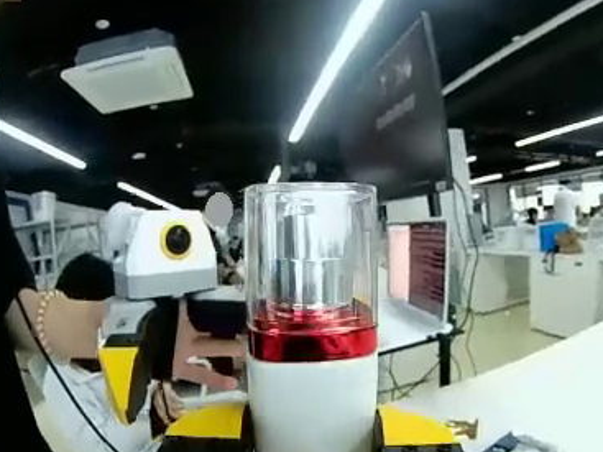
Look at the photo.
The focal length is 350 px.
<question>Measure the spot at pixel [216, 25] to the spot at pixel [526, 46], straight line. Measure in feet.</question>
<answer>9 ft</answer>
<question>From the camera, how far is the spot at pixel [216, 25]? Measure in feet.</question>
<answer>8 ft</answer>
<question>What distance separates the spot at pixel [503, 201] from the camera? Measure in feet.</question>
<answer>17 ft</answer>
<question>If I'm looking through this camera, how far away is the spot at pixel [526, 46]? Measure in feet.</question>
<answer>8 ft</answer>
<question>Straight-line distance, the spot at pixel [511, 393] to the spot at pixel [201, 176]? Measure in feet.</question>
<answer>19 ft</answer>
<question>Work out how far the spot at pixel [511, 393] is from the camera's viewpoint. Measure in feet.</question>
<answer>2 ft</answer>
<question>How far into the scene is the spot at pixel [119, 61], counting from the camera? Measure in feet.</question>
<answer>7 ft</answer>
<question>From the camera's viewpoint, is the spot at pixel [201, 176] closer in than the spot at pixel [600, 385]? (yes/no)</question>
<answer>no</answer>
